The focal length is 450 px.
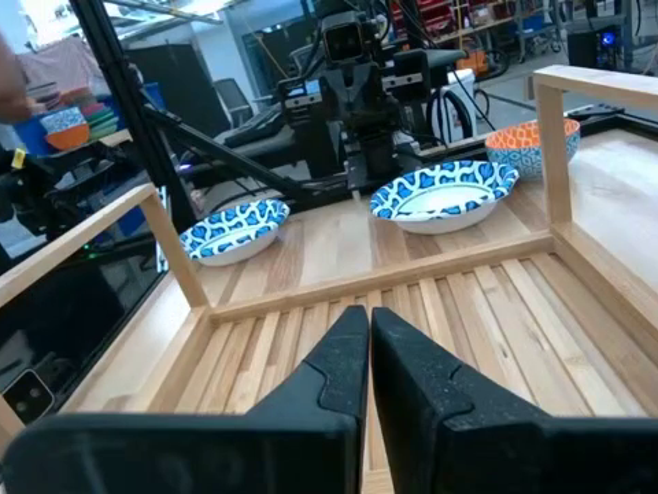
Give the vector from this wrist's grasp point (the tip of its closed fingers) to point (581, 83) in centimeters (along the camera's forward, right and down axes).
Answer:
(18.8, 15.9, -12.9)

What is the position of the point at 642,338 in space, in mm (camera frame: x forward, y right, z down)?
(298, 212, 62)

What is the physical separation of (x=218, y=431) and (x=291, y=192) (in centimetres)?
75.5

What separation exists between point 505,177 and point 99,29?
2.033 ft

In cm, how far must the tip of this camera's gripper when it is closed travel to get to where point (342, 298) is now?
35.3

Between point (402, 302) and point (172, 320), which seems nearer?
point (402, 302)

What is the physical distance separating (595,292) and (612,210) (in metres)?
0.17

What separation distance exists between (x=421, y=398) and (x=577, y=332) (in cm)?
31.4

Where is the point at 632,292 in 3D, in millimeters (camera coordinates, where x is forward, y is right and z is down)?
(321, 221, 34)

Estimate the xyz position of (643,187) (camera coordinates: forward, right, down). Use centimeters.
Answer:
(50.2, 35.8, -6.8)

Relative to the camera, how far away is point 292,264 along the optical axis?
585 millimetres

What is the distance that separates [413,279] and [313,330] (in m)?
0.11

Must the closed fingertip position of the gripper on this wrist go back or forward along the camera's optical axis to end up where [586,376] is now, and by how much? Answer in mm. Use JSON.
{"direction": "forward", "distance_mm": 179}

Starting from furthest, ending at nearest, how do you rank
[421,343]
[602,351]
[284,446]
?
[602,351] → [421,343] → [284,446]

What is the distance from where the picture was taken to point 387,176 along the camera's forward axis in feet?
2.43

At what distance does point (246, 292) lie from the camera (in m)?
0.55

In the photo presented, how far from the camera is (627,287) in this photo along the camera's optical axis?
327 millimetres

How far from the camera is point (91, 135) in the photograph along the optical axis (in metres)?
2.36

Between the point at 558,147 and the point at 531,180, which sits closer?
the point at 558,147

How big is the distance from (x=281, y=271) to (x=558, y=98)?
0.36 metres

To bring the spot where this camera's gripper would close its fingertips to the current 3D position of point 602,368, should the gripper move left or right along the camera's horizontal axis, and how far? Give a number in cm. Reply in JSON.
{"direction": "right", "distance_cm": 16.9}

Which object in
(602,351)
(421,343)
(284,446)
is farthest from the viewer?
(602,351)

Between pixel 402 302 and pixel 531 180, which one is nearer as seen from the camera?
pixel 402 302

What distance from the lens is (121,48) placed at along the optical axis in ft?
2.27

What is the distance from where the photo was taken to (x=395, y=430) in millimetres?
79

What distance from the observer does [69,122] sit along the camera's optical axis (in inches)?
88.54

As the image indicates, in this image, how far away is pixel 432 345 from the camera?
0.269ft
